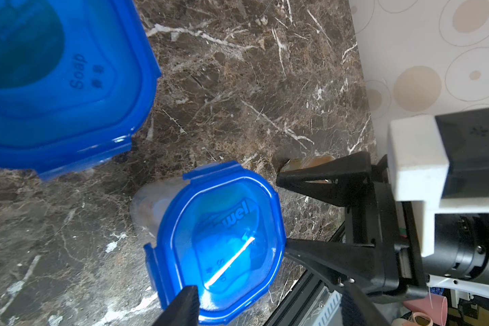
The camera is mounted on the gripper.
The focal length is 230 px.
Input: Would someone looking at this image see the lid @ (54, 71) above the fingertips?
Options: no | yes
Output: yes
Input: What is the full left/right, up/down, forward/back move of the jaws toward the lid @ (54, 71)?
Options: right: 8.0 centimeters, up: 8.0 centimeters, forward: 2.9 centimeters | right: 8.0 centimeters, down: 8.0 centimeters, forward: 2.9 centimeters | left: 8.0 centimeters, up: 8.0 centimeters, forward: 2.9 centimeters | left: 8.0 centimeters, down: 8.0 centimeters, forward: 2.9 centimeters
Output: left: 8.0 centimeters, up: 8.0 centimeters, forward: 2.9 centimeters
